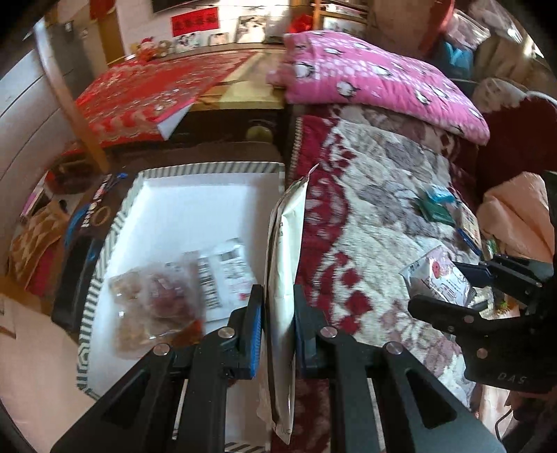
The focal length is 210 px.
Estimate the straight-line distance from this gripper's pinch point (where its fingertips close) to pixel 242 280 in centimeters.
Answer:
8.9

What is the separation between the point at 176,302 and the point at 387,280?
0.791 feet

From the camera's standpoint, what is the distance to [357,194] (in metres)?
0.31

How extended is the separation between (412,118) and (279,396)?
56.4 cm

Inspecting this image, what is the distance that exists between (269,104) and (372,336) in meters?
0.52

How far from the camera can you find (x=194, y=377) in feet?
0.18

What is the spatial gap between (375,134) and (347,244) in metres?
0.28

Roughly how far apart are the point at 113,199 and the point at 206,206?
201 millimetres

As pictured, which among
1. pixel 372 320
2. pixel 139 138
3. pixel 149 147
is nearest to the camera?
pixel 372 320

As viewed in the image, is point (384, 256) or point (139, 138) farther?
point (139, 138)

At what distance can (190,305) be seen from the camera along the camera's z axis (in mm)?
183

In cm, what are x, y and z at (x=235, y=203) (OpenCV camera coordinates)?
(-5.7, -4.3, 28.6)

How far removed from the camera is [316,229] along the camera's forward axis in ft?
0.94

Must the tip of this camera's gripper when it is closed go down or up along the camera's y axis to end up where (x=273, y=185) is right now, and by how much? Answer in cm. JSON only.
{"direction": "up", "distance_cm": 10.3}

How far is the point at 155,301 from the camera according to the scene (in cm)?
16.4

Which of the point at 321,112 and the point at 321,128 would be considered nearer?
the point at 321,128

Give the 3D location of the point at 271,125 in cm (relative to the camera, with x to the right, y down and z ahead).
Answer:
(-1.6, -30.0, 53.4)

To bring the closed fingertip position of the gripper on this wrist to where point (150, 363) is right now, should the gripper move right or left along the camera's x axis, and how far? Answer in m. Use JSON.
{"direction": "left", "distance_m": 0.045}

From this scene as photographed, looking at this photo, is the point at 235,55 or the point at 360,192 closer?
the point at 360,192

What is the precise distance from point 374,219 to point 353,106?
30.1 cm

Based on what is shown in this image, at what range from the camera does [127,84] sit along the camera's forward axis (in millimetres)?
704

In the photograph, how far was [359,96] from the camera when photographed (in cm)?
36.1

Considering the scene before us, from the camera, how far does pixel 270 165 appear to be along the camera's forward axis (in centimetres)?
27.8

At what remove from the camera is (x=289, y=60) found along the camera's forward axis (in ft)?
1.38

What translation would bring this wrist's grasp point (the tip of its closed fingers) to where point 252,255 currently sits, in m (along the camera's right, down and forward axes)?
(-0.029, -0.011, 0.113)

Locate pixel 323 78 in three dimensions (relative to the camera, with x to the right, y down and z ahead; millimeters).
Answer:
(99, -339, 365)

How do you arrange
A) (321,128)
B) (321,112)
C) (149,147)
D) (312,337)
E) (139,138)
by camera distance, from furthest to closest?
(149,147) > (139,138) > (321,112) > (321,128) > (312,337)
